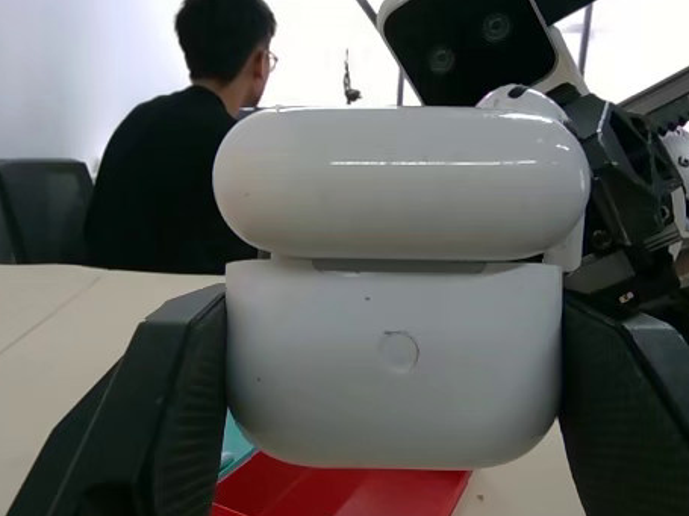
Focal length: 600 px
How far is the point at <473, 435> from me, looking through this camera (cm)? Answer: 8.4 cm from the camera.
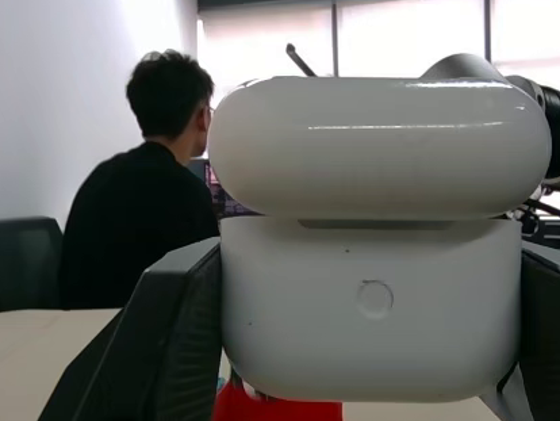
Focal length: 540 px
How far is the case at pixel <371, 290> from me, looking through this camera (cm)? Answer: 8.5 cm from the camera.
